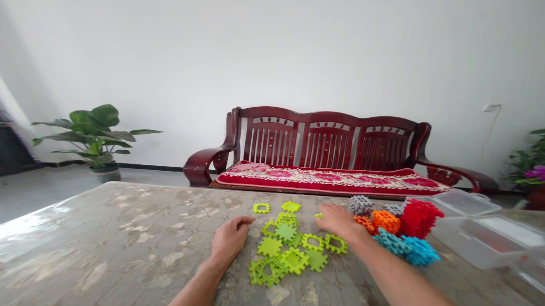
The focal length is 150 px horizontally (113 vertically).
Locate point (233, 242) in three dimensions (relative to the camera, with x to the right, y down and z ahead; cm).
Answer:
(-7.9, 24.4, 31.0)

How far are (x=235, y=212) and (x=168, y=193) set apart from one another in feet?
0.941

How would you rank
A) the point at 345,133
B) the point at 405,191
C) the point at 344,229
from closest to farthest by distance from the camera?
the point at 344,229
the point at 405,191
the point at 345,133

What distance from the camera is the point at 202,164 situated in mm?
883

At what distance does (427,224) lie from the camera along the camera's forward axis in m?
0.332

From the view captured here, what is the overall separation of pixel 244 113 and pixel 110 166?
1418 mm

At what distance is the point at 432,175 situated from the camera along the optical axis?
1.083 metres

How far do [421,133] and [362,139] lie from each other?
510 millimetres

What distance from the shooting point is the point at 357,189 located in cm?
87.5

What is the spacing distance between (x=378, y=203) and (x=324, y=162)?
2.645 ft

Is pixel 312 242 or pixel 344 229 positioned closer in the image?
pixel 344 229

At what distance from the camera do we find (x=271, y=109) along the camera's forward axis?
1.300 m

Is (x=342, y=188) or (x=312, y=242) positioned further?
(x=342, y=188)

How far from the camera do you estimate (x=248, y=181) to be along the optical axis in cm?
92.6

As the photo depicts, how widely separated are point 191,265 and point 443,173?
1610 millimetres

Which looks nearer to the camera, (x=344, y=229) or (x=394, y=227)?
(x=344, y=229)

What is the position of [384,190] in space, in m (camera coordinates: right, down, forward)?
(0.702, 0.313, 0.872)

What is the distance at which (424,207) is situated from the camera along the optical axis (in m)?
0.329

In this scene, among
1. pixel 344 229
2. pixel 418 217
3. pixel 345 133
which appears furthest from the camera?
pixel 345 133

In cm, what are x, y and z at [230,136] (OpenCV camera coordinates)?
(-35.3, -18.7, 136.4)

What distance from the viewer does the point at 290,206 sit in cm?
51.2

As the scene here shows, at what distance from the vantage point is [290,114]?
129.4 centimetres

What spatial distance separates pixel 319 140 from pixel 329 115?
28.3 cm
